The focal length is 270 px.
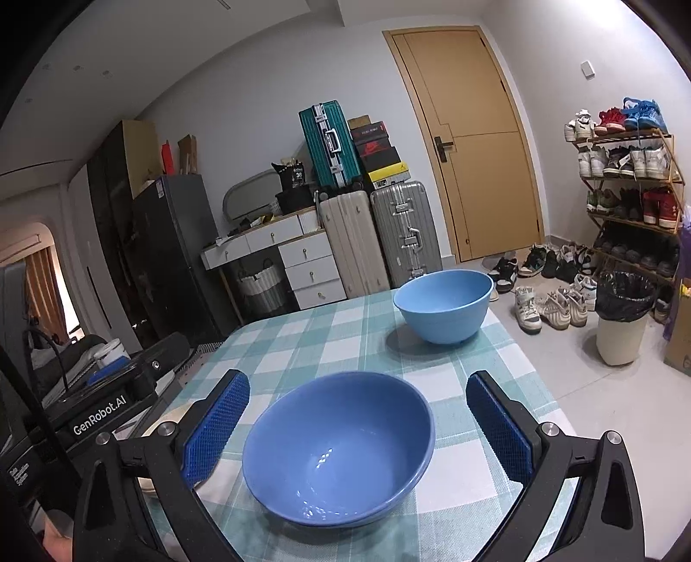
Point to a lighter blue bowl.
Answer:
(444, 305)

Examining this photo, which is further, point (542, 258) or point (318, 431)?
point (542, 258)

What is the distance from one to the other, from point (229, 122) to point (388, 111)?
1.340 metres

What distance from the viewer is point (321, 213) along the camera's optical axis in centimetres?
155.7

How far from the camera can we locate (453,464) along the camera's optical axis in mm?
220

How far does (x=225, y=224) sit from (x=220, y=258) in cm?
54.7

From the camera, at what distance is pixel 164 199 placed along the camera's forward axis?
149.1 centimetres

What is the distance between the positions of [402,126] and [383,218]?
0.879 meters

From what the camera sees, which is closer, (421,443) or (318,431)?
(421,443)

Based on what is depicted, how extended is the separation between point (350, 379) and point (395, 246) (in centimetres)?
138.7

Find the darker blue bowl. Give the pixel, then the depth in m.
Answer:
(339, 450), 0.254 m

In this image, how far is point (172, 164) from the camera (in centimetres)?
168.5

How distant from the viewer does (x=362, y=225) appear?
5.095ft

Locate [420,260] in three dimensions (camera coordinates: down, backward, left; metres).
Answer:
(-0.244, -1.593, -0.395)

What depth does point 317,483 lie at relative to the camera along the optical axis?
0.218 metres

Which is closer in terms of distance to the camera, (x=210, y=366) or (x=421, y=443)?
(x=421, y=443)

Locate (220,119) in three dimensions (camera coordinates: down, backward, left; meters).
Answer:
(-1.578, -1.706, 1.201)

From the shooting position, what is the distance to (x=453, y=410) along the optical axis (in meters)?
0.289

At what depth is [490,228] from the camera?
6.367 ft
